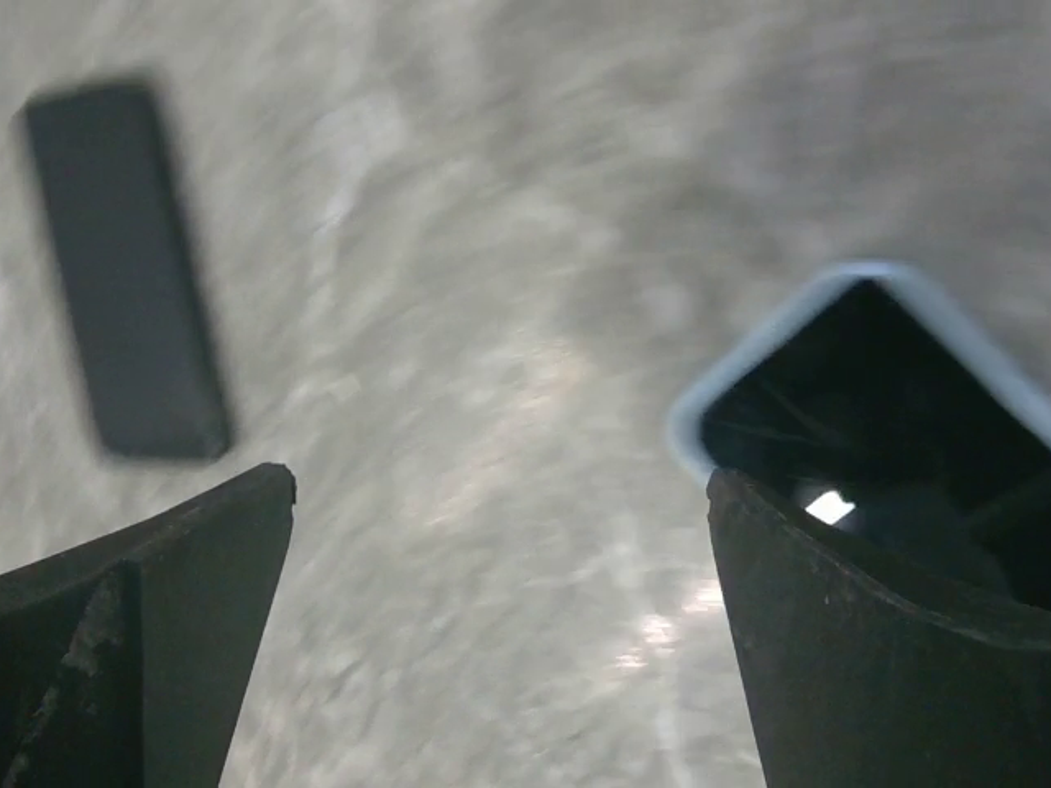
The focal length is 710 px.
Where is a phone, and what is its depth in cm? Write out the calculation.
Location: (97, 140)
Endpoints: (84, 85), (169, 458)
Span in pixels = √((169 - 84)² + (458 - 85)²) = 383 px
Physical span ≈ 14.3 cm
Depth = focal length · physical span / span in pixels = 710 · 14.3 / 383 = 26.5 cm
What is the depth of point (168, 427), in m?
0.284
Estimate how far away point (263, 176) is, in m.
0.246
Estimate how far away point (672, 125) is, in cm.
19.4
